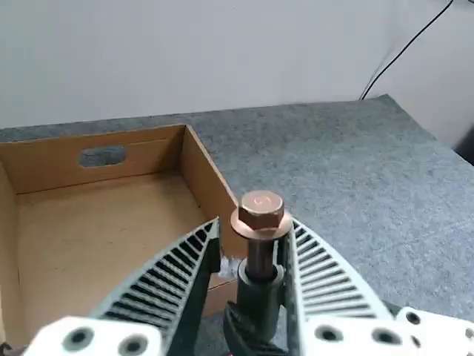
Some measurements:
What's the as-the-crow-flies distance from the box at x=79, y=225 to the coppery bolt at x=261, y=209? -> about 10.6 inches
Let's figure out how wide the coppery bolt at x=261, y=209 is. -> about 0.6 inches
Of the box at x=79, y=225 and the coppery bolt at x=261, y=209, which one is farther from the camera? -> the box
